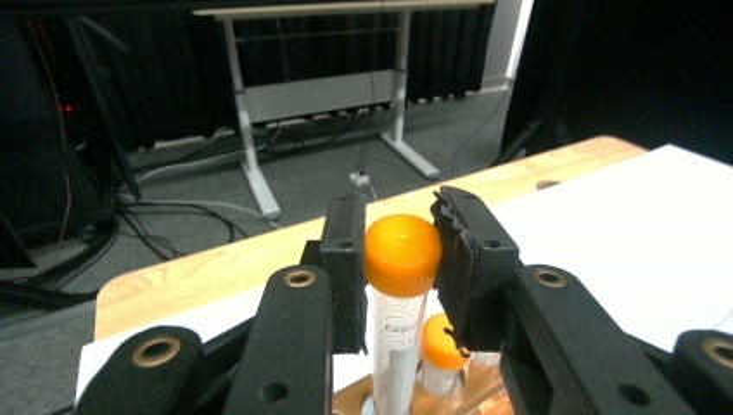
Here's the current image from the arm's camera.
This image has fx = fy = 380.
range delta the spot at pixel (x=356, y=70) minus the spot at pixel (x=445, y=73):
-41.1 cm
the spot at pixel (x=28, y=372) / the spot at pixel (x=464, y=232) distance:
131.3 cm
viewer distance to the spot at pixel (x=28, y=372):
95.6 cm
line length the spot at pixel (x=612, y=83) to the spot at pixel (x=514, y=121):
39.7 cm
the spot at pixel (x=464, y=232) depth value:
8.1 cm
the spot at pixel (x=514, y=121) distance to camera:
154.8 cm
